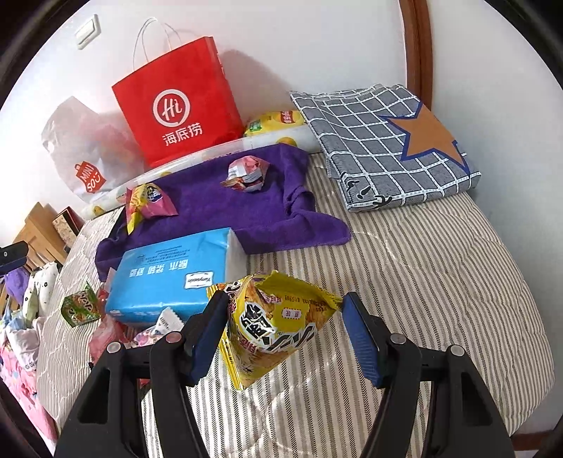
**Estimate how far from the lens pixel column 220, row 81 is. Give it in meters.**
0.31

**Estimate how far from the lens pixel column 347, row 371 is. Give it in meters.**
0.15

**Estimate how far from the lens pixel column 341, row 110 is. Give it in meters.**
0.36

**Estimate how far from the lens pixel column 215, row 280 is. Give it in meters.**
0.17

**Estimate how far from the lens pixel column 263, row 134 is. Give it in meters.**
0.37

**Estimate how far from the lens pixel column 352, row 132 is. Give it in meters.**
0.32

